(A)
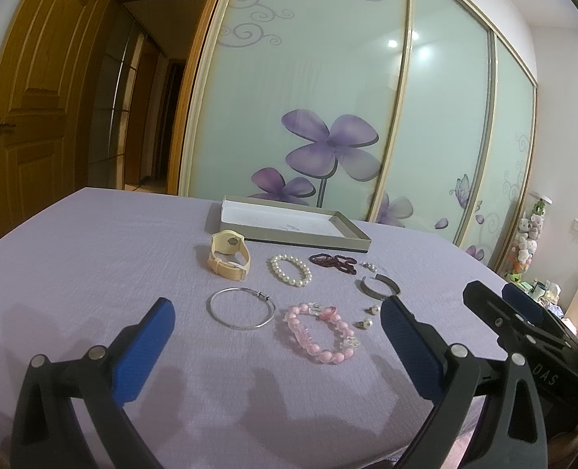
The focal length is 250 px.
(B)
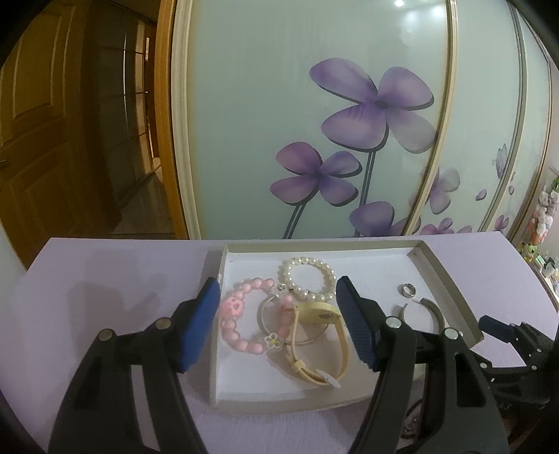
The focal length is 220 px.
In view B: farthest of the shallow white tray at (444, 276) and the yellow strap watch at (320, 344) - The shallow white tray.
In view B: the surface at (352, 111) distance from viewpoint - 19.7 inches.
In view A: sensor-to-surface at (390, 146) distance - 38.8 inches.
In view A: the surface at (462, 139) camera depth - 43.2 inches.
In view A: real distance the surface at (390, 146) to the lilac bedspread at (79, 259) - 44.3 inches.
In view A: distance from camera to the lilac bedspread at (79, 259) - 9.7 inches.
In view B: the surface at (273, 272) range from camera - 9.9 inches.
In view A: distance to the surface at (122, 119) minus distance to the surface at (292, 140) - 44.6 inches.
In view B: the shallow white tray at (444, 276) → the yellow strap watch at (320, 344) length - 8.1 inches.
